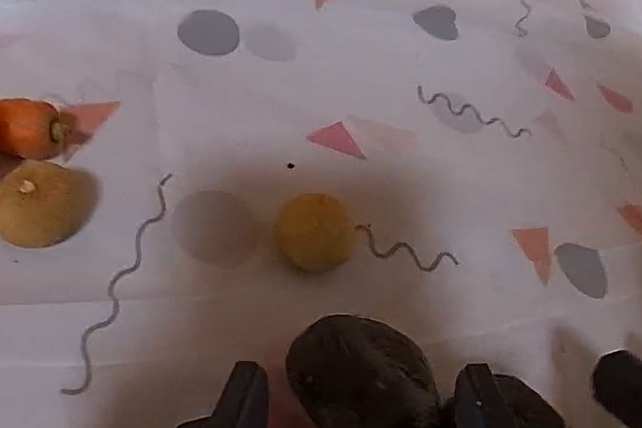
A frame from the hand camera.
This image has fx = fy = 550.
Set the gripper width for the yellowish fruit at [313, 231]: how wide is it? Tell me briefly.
The real-world width of the yellowish fruit at [313, 231] is close to 2.6 cm.
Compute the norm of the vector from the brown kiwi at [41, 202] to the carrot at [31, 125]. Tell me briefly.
Straight-line distance, the brown kiwi at [41, 202] to the carrot at [31, 125]: 3.7 cm.
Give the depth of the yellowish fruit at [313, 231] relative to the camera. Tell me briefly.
The yellowish fruit at [313, 231] has a depth from the camera of 17.2 cm.
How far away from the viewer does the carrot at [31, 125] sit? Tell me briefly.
From the viewpoint of this photo, the carrot at [31, 125] is 15.5 cm away.
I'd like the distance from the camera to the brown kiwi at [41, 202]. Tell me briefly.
The distance between the lens and the brown kiwi at [41, 202] is 13.7 cm.
